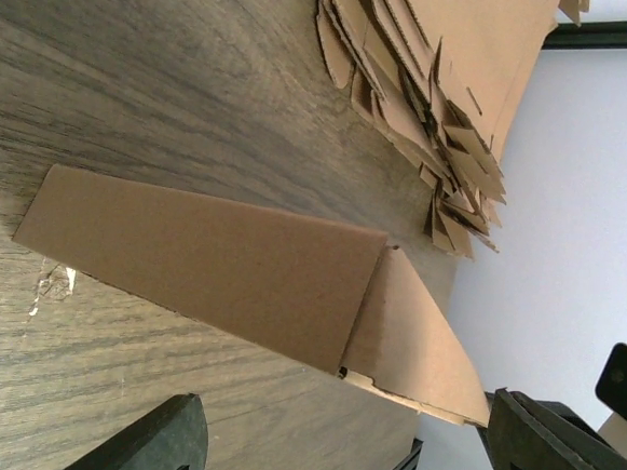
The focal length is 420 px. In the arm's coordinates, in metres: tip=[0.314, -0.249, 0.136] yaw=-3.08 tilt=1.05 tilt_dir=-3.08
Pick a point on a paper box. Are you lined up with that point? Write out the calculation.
Paper box: at (317, 291)
Going straight down, the gripper lands at: (41, 286)
Error right in the picture ≈ 0.007 m
Error up in the picture ≈ 0.027 m
Picture right, in the arm's axes = (cos(yaw), sin(yaw)) = (cos(-3.08), sin(-3.08)) = (-0.998, -0.062)
Picture up, in the arm's axes = (-sin(yaw), cos(yaw)) = (0.062, -0.998)
Move = error right * picture right + error up * picture up = 0.007 * (-0.998, -0.062) + 0.027 * (0.062, -0.998) = (-0.005, -0.027) m
Goal = tip + move = (0.314, -0.249) + (-0.005, -0.027) = (0.309, -0.276) m
Length of the move = sqrt((-0.005)^2 + (-0.027)^2) = 0.027 m
Lined up (within 0.02 m)? 0.027 >= 0.02, so no
